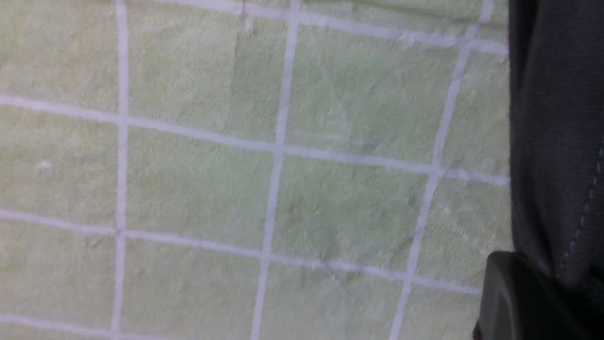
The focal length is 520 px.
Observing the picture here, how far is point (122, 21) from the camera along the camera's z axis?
152mm

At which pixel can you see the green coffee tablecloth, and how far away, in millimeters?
(216, 149), 164 millimeters

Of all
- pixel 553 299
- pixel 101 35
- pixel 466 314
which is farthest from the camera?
pixel 466 314

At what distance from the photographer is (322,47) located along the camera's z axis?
0.15 metres

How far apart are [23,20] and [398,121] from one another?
0.367 feet

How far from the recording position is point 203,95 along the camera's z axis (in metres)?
0.16

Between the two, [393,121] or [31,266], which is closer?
[393,121]

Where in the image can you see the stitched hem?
[595,178]

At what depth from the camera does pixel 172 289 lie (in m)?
0.18

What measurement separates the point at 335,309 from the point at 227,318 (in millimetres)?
38

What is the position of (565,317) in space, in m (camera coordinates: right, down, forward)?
(0.045, 0.025, 0.089)

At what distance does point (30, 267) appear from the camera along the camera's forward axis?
184 millimetres

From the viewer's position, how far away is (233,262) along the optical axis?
6.99 inches

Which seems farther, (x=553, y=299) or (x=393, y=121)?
(x=393, y=121)

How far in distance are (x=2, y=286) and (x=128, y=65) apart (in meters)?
0.09

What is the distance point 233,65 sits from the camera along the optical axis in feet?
0.50

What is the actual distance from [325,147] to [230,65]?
0.04 metres

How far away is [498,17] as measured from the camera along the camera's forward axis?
0.467 feet

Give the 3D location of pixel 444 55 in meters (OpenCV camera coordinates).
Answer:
(0.041, -0.033, 0.148)
